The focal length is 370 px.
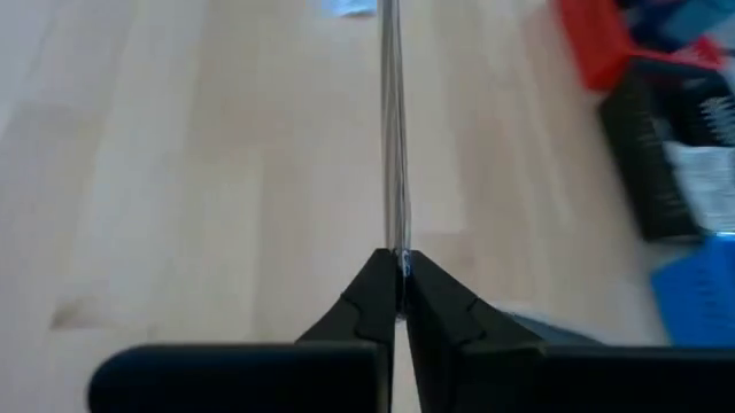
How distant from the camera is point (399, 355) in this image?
21.6 centimetres

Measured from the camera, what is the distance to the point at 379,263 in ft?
0.31

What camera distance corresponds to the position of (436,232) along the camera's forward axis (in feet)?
0.83

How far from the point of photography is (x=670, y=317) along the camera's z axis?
0.27m

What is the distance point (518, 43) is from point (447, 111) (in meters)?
0.13

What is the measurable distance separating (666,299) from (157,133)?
367 millimetres

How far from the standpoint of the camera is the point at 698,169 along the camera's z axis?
314 mm

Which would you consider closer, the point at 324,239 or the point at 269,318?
the point at 269,318

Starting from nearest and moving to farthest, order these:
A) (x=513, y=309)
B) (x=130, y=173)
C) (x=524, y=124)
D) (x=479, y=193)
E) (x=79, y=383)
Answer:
(x=79, y=383), (x=130, y=173), (x=513, y=309), (x=479, y=193), (x=524, y=124)

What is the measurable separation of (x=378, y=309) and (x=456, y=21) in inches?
13.45

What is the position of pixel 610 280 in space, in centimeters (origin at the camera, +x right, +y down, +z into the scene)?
(18.1, 5.6, 27.4)

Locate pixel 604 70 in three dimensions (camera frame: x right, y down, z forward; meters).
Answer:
(0.213, -0.119, 0.330)

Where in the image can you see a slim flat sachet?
[391,137]

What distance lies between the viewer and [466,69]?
12.68 inches

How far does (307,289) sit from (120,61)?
7.62 inches

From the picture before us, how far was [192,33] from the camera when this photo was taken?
26.5cm

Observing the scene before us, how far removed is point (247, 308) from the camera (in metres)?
0.20
